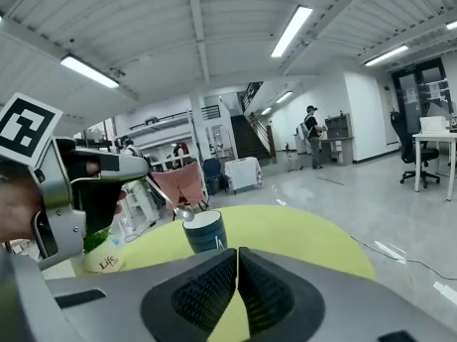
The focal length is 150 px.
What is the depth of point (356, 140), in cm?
344.3
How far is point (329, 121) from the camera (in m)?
4.16
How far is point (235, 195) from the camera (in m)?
3.33
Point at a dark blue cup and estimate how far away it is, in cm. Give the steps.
Pixel: (206, 235)
Endpoints: (186, 235), (224, 227)
Size in the image = sqrt((224 - 186)^2 + (235 - 227)^2) = 39 px
True size ≈ 7.4 cm
Distance from the camera = focal length * true size / size in the image = 150 * 7.4 / 39 = 28.5 cm
